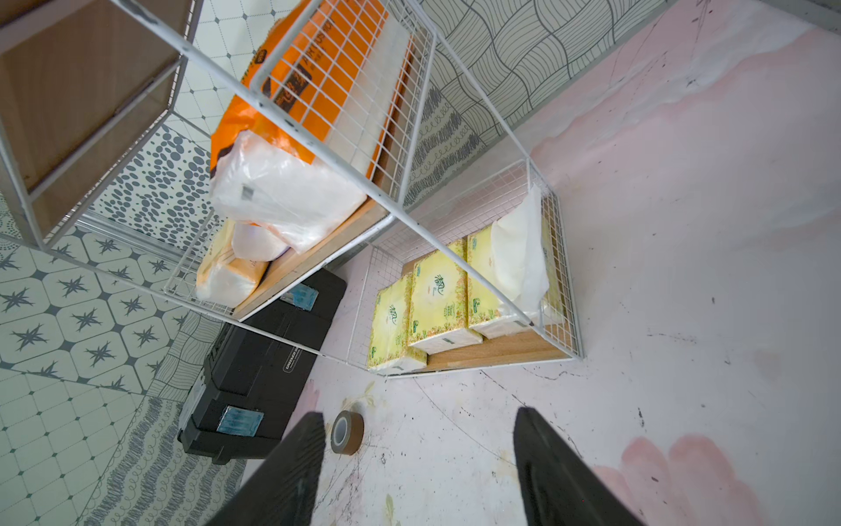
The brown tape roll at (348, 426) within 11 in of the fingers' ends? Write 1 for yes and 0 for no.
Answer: 0
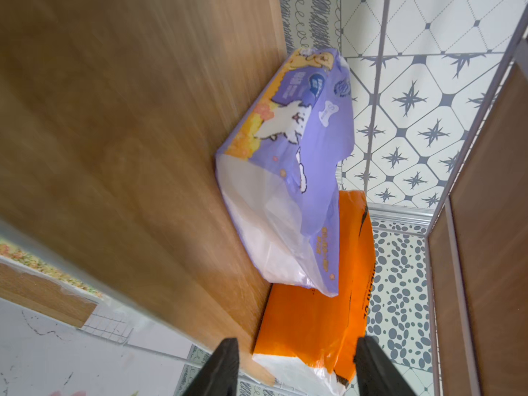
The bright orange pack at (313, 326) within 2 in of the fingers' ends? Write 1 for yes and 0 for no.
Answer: 0
